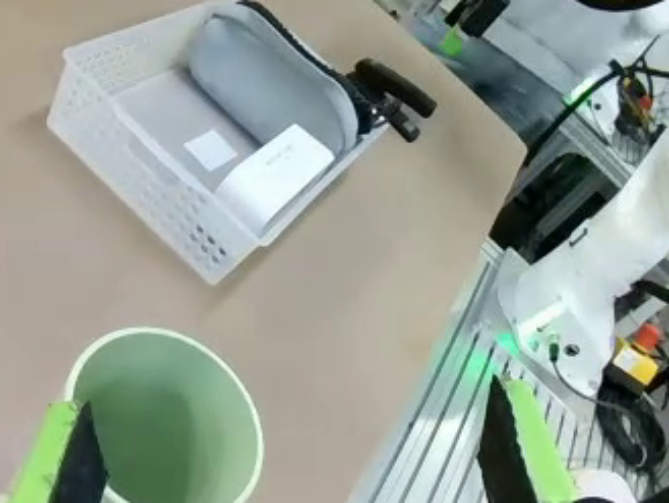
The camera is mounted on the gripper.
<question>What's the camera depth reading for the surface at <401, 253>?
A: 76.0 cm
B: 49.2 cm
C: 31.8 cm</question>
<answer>A: 76.0 cm</answer>
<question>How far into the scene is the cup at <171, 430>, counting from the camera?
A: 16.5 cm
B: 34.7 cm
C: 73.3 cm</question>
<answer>B: 34.7 cm</answer>
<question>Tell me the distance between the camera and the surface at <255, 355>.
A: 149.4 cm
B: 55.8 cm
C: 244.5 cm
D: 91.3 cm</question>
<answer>B: 55.8 cm</answer>
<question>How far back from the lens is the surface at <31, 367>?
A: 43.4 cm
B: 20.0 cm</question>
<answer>A: 43.4 cm</answer>
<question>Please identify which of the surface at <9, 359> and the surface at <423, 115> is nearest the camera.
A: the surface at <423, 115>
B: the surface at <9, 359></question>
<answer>B: the surface at <9, 359></answer>
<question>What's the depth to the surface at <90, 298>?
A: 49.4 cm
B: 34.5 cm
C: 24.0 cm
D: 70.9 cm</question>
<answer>A: 49.4 cm</answer>
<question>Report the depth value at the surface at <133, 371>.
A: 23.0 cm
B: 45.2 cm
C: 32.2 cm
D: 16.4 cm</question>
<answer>C: 32.2 cm</answer>
